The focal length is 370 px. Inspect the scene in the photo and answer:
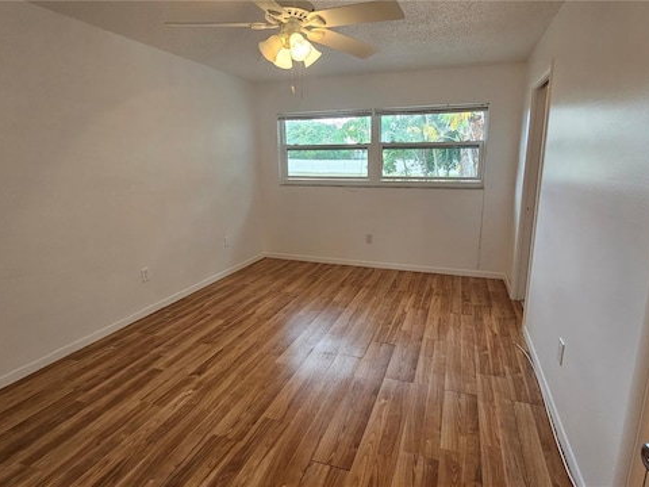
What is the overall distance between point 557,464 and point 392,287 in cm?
242

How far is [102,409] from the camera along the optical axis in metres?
2.14

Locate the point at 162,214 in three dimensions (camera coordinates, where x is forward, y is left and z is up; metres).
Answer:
(3.50, 1.50, 0.27)

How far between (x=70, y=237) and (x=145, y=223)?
2.19 feet

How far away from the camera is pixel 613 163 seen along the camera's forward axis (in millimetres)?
1339

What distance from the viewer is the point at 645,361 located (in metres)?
1.03

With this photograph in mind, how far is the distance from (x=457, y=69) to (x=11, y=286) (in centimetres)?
425

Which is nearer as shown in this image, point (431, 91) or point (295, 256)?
point (431, 91)

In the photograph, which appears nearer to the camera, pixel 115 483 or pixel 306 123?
pixel 115 483

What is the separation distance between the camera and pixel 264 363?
8.40 feet

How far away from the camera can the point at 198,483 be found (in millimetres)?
1636

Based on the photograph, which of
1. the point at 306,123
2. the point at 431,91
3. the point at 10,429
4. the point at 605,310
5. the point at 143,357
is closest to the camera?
the point at 605,310

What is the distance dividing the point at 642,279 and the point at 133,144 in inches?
134

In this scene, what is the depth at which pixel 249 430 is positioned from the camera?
193 cm

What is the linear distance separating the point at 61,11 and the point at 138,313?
227 cm

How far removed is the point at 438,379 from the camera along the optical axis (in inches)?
90.9

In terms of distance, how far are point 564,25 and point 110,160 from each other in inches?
130

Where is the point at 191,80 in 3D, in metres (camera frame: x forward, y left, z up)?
(3.66, 1.30, 1.60)

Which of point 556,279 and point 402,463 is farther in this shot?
point 556,279

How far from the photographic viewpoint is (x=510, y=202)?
12.9 feet

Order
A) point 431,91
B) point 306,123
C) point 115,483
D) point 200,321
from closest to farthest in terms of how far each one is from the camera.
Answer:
point 115,483 < point 200,321 < point 431,91 < point 306,123

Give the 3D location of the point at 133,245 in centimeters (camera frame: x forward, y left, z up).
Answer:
(322, 163, -2)

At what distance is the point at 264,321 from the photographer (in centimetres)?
323
